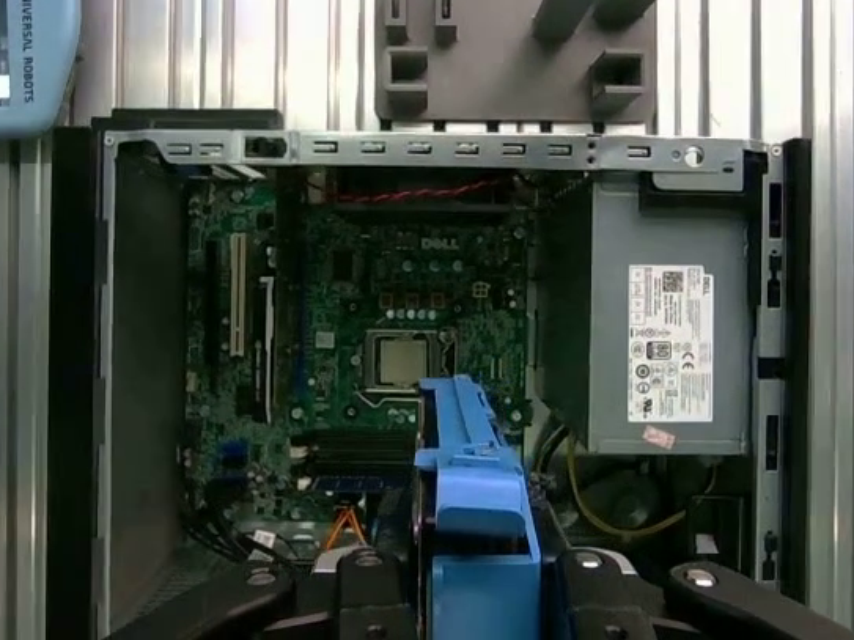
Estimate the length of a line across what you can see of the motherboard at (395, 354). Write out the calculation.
True size ≈ 24.5 cm
Edge pixels: (188, 350), (529, 357)
Apparent size = √((529 − 188)² + (357 − 350)²) = 341 px
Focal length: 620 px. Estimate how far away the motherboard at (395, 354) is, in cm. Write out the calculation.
Distance from the camera = focal length × true size / apparent size = 620 × 24.5 / 341 = 44.5 cm
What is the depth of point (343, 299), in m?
0.445
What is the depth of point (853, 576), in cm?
46.6
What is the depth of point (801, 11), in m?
0.467
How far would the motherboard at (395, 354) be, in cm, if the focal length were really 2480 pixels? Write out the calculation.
Distance from the camera = focal length × true size / apparent size = 2480 × 24.5 / 341 = 178.2 cm
